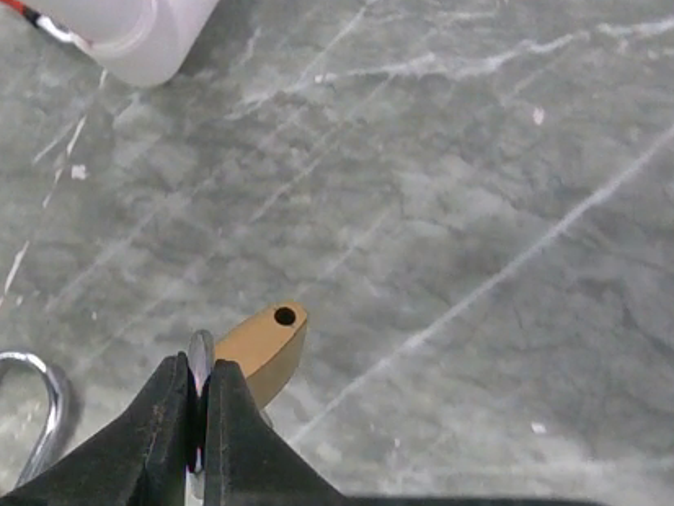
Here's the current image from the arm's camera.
Q: Compare point (35, 319) with the small brass padlock at pixel (266, 346): which one is closer to the camera?
[A] the small brass padlock at pixel (266, 346)
[B] point (35, 319)
A: [A] the small brass padlock at pixel (266, 346)
Q: What's the front-to-back distance from point (35, 487) to point (430, 266), relative to the camera?
[A] 66.0 centimeters
[B] 18.8 centimeters
[C] 10.0 centimeters
[D] 35.2 centimeters
A: [B] 18.8 centimeters
Q: At what distance from the camera does point (457, 154) appear?
[A] 14.3 centimeters
[B] 26.5 centimeters
A: [B] 26.5 centimeters
Q: Depth reading at point (588, 369)?
[A] 17.5 centimeters
[B] 25.4 centimeters
[C] 36.9 centimeters
A: [B] 25.4 centimeters
Q: I'd like the distance from the camera to point (257, 275).
[A] 16.8 centimeters
[B] 10.4 centimeters
[C] 27.2 centimeters
[D] 6.4 centimeters
A: [C] 27.2 centimeters
Q: At what distance from the camera does point (159, 88) appear?
[A] 45.3 centimeters
[B] 28.3 centimeters
[C] 72.6 centimeters
[D] 116.4 centimeters
A: [B] 28.3 centimeters
